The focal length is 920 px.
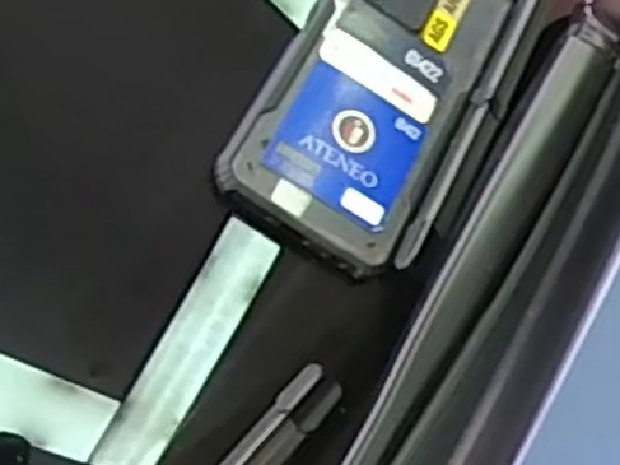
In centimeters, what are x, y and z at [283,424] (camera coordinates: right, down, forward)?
(-0.9, 6.9, 33.0)

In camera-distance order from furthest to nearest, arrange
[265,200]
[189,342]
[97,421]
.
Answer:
[189,342] > [97,421] > [265,200]

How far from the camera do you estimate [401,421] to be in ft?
1.168

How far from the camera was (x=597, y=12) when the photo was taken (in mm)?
416

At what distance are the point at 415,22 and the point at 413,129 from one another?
52 millimetres

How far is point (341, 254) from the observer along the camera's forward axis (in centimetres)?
36.0

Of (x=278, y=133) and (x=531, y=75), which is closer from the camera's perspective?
(x=278, y=133)

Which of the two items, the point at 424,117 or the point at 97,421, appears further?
the point at 97,421

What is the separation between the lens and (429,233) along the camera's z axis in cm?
37.7

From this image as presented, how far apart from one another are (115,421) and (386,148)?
1730 millimetres

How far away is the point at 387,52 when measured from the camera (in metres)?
0.395

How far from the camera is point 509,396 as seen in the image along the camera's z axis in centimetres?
38.9

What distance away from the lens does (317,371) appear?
1.117 ft

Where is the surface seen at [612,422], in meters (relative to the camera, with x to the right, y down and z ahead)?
(0.406, 0.254, 1.225)

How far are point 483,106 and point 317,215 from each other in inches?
3.82

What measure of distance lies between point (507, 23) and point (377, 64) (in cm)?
7.7

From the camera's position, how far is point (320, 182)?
1.192 ft

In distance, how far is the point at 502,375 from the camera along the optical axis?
0.386 metres

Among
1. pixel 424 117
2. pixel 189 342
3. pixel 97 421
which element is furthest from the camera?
pixel 189 342

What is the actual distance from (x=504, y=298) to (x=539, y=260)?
0.028 m

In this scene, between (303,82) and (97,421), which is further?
(97,421)

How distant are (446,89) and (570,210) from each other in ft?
0.277

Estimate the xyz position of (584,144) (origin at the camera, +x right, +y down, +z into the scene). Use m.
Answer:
(0.131, -0.042, 0.433)
